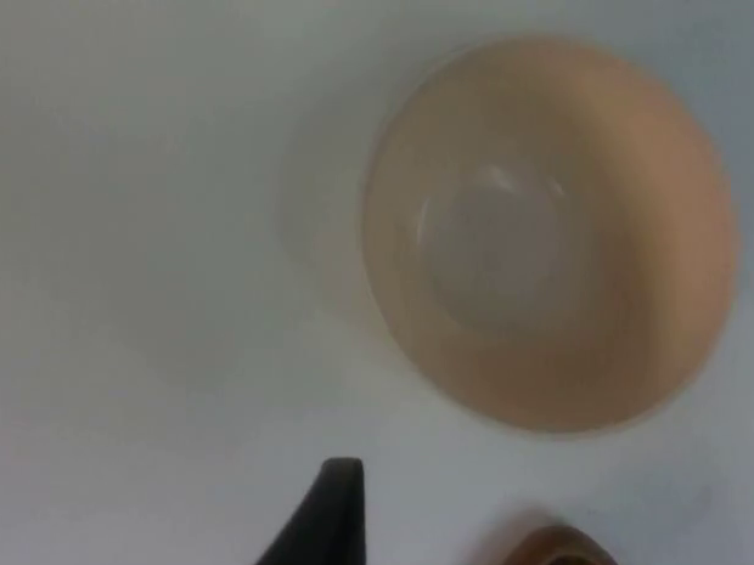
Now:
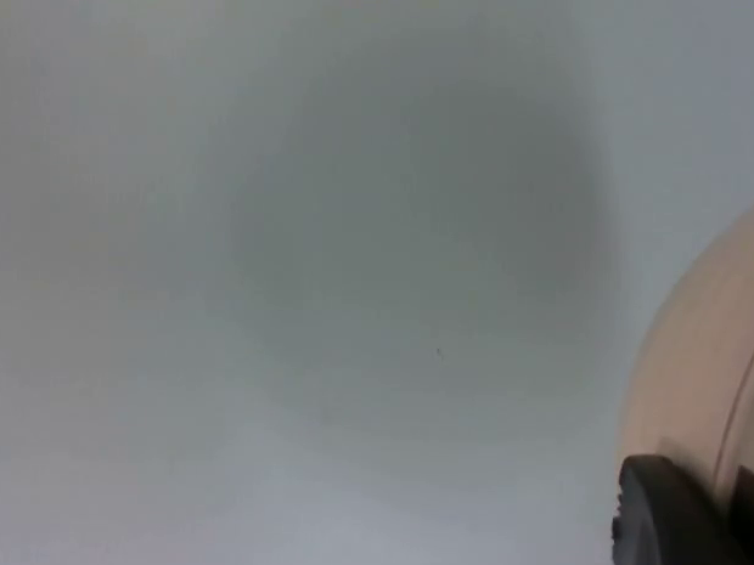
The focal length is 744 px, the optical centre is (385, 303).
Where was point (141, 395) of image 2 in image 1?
[157, 299]
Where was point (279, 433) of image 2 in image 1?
[268, 322]
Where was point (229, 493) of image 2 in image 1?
[234, 371]
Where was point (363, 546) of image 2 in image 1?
[346, 407]
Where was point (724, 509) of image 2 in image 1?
on the gripper
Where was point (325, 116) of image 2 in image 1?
[277, 69]
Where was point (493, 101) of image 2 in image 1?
[417, 40]
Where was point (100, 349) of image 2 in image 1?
[122, 266]
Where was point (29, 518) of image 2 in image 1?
[84, 396]
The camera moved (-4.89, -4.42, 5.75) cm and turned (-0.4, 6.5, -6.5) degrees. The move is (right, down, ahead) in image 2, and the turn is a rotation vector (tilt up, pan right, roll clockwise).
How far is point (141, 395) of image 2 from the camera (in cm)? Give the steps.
In image 1: (157, 299)
Lens distortion: small
With the camera's turn undone = (157, 299) rotated by (0.4, -6.5, 6.5) degrees = (63, 262)
Shift in y = 262 - 395 = -133 px
Pixels from centre = 262 - 303 = -41 px
Depth = (focal length * move down - pixels from centre * move ahead) / shift = (744 * (-4.42) - (-41) * 5.75) / (-133) = (-3288.48 - (-235.75)) / (-133) = -3052.73 / (-133) = 23.0 cm
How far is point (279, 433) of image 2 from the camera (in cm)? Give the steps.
In image 1: (268, 322)
Lens distortion: small
With the camera's turn undone = (268, 322) rotated by (0.4, -6.5, 6.5) degrees = (179, 299)
Shift in y = 299 - 433 = -134 px
Pixels from centre = 299 - 303 = -4 px
Depth = (focal length * move down - pixels from centre * move ahead) / shift = (744 * (-4.42) - (-4) * 5.75) / (-134) = (-3288.48 - (-23)) / (-134) = -3265.48 / (-134) = 24.4 cm
